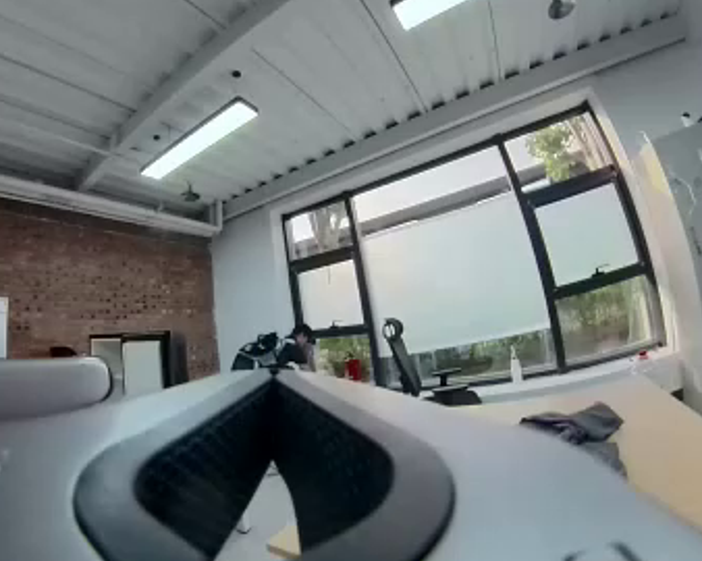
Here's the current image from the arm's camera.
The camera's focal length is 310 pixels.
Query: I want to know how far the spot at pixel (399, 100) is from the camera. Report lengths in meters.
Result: 2.37
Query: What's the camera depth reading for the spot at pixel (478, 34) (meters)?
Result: 1.74
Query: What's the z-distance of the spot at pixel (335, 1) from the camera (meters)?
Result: 1.29
